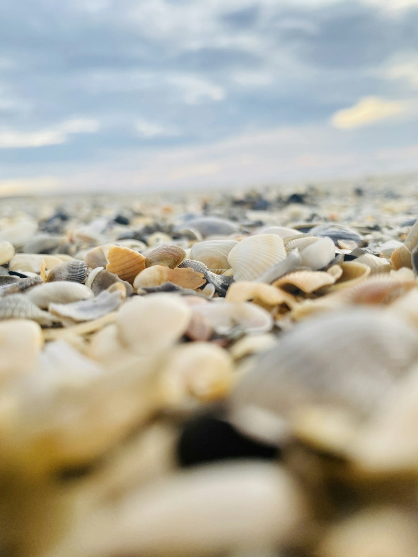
How wide does the hand have to open to take the tan seashell at (153, 322)? Answer: about 23 mm
Please tell me the depth of the tan seashell at (153, 322) as seen from the camera. Answer: about 194 mm
distance from camera to the striped shell at (256, 255)? Answer: about 272 mm
Which one is closer to the lens, the brown seashell at (169, 277) or the white seashell at (235, 317), in this image? Answer: the white seashell
Where along the depth axis is the dark gray seashell at (68, 272), counting from the camera? Answer: about 287 mm
Estimate the physical length of the striped shell at (256, 255) from the picture. Answer: about 25 mm
